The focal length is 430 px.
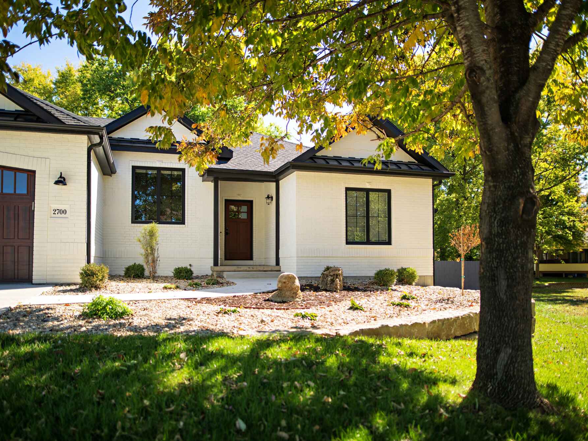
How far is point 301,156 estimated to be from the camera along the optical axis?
12832 mm

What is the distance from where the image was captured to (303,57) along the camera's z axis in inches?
249

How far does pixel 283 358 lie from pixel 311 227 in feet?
30.1

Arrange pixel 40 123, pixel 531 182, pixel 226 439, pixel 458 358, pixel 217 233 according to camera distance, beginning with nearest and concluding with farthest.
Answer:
pixel 226 439, pixel 531 182, pixel 458 358, pixel 40 123, pixel 217 233

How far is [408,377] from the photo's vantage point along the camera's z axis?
3915 mm

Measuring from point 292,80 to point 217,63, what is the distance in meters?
1.63

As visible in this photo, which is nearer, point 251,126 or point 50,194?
point 251,126

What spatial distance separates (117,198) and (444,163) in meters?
18.3

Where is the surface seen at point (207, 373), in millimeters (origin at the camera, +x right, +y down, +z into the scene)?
(-714, 1263, 3548)

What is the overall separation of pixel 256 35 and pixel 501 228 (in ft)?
11.3

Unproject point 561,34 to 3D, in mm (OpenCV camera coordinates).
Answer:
(2334, -1626, 3835)

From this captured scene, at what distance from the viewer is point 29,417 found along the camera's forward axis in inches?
107

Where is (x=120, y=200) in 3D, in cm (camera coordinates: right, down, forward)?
(-542, -62, 1333)

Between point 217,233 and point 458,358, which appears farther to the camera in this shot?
point 217,233

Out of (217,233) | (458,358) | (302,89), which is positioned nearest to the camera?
(458,358)

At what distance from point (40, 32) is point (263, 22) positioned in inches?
93.3

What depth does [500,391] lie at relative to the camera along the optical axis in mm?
3535

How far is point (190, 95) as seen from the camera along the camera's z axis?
473cm

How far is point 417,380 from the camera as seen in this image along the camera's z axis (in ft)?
12.7

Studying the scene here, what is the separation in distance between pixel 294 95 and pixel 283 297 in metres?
3.84

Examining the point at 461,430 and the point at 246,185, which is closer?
the point at 461,430

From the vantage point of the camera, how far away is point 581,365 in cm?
593

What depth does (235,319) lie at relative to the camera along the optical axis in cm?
634
